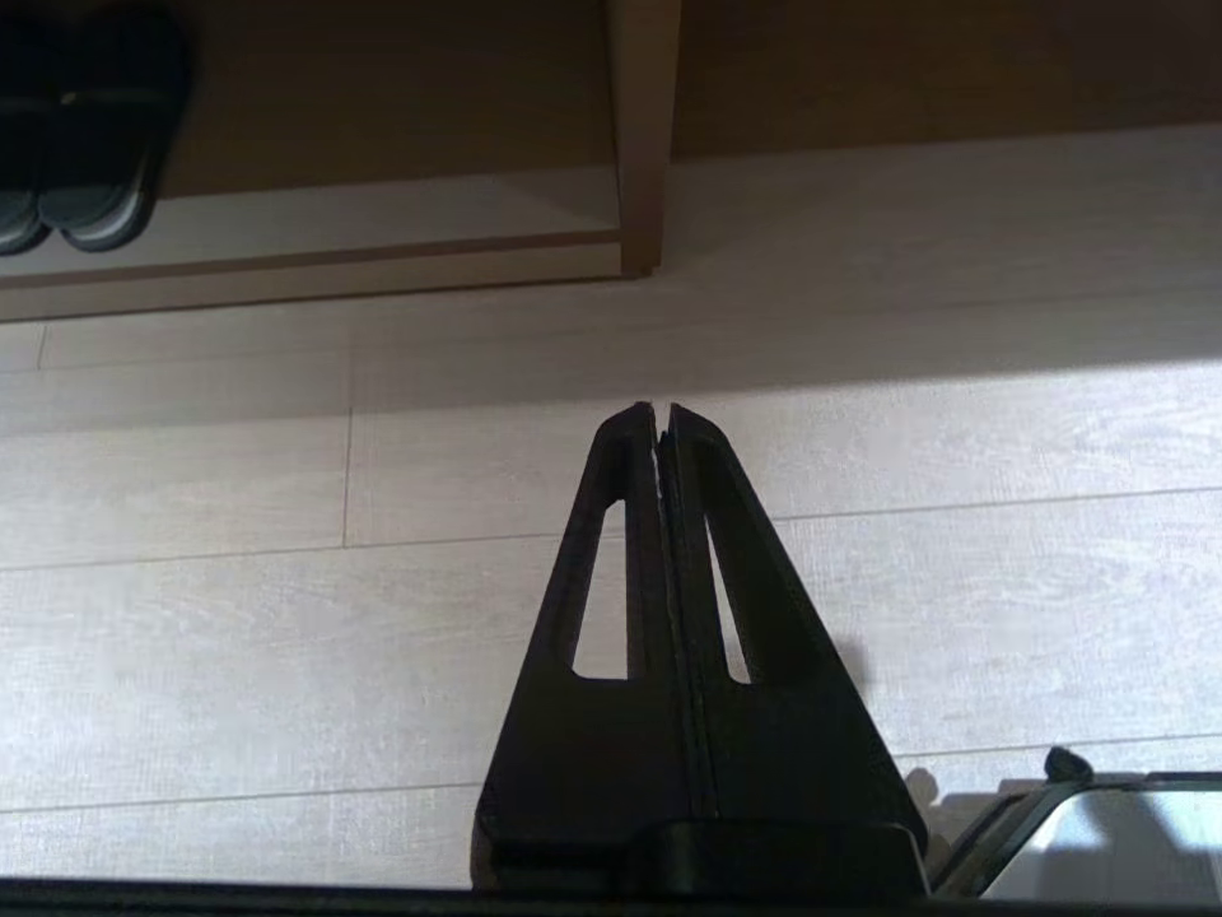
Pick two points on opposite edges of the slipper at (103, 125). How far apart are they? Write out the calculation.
Actual size ≈ 10.6 cm
Endpoints: (53, 114), (172, 140)
Size in the image = √((172 − 53)² + (140 − 114)²) = 122 px
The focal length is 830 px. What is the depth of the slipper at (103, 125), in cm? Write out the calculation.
Depth = focal length × actual size / size in the image = 830 × 10.6 / 122 = 72.1 cm
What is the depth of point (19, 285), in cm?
75.1
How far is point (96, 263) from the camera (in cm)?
73.9
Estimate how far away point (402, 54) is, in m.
0.812
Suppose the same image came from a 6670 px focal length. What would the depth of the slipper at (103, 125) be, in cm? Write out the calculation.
Depth = focal length × actual size / size in the image = 6670 × 10.6 / 122 = 579.5 cm
